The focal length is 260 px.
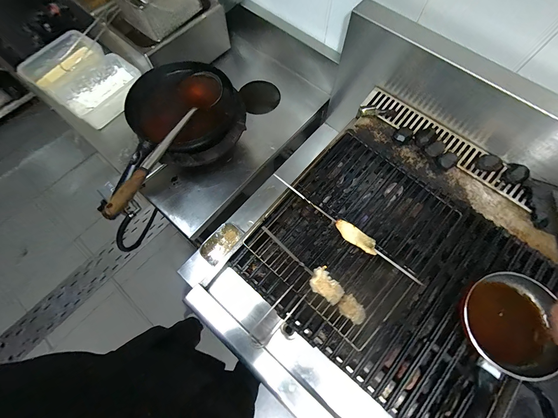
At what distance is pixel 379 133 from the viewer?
0.692 m

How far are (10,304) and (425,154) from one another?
2.262 m

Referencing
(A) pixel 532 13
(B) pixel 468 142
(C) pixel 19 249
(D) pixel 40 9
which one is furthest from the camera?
(C) pixel 19 249

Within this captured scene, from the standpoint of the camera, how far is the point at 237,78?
1167mm

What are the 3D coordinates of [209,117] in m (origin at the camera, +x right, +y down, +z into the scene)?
(-0.188, -0.247, 0.686)

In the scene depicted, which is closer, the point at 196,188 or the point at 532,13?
the point at 532,13

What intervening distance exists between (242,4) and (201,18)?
151 mm

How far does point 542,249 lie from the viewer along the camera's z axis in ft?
1.888

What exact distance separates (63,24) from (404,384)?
211.2 cm

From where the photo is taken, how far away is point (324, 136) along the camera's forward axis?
1.014 m

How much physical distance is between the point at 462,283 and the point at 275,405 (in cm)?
113.1

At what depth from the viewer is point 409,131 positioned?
0.689 m

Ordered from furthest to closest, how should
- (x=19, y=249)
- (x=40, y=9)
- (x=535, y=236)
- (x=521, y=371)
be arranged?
(x=19, y=249), (x=40, y=9), (x=535, y=236), (x=521, y=371)

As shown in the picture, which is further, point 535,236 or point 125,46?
point 125,46

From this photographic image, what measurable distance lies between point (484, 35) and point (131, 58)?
115.3 centimetres

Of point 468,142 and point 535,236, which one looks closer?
point 535,236

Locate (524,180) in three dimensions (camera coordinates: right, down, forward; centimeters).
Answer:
(58.6, -6.7, 60.9)

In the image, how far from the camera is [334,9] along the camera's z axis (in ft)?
2.577

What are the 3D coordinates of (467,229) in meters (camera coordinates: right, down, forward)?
(0.424, 0.046, 0.573)

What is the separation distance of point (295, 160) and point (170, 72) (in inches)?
19.50

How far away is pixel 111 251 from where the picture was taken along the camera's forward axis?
4.898 feet

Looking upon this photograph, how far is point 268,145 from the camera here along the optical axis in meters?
0.855

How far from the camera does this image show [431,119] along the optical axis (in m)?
0.692
